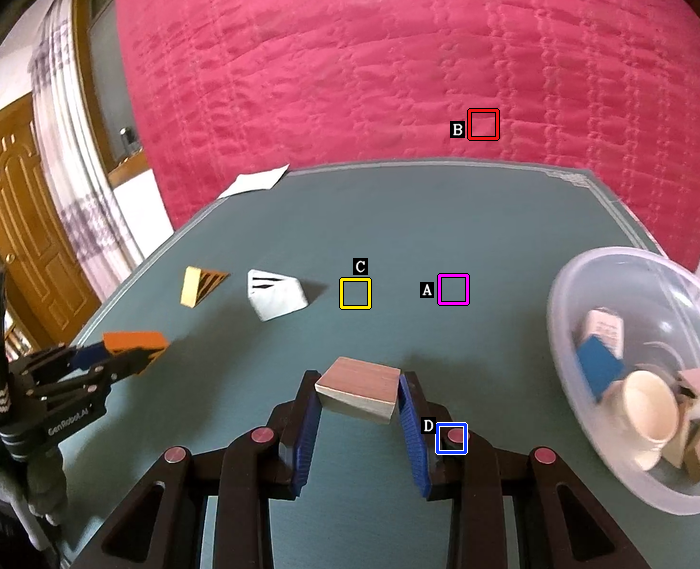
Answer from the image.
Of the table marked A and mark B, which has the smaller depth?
The table marked A is closer to the camera.
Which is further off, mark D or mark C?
Mark C is farther.
